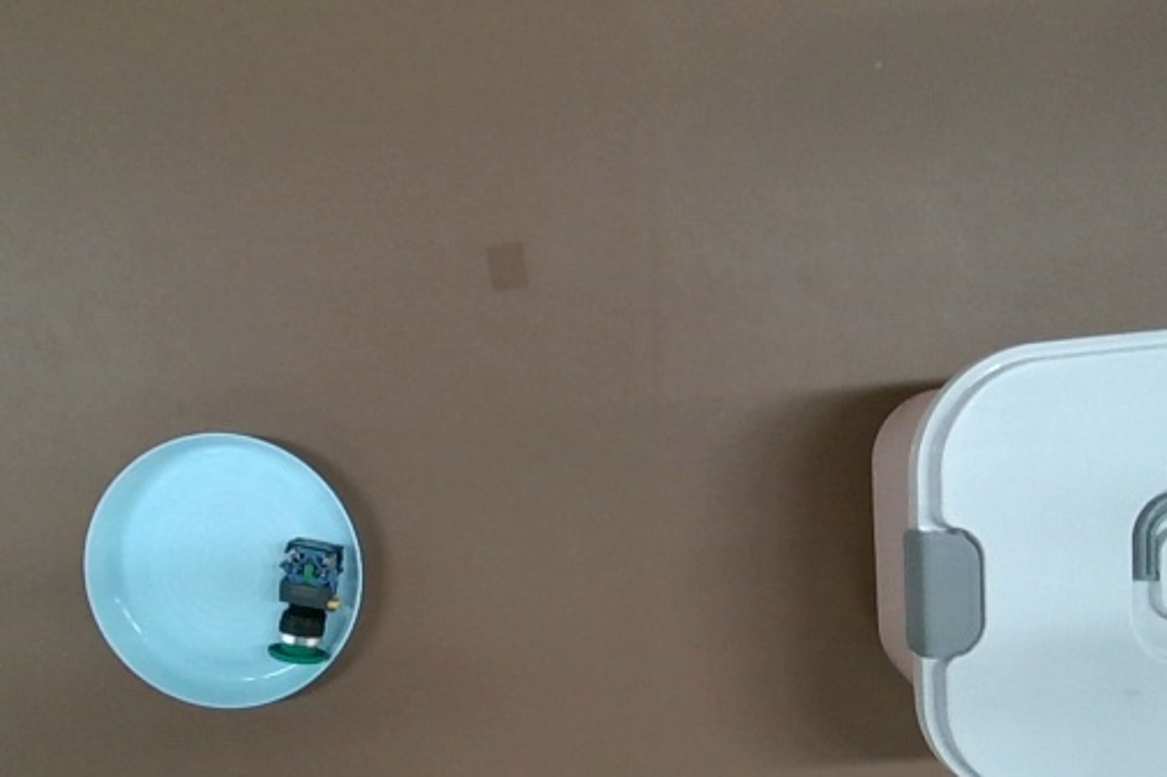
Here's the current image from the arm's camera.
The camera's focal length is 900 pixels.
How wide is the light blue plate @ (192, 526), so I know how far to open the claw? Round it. 7 in
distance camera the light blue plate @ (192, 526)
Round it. 24 in
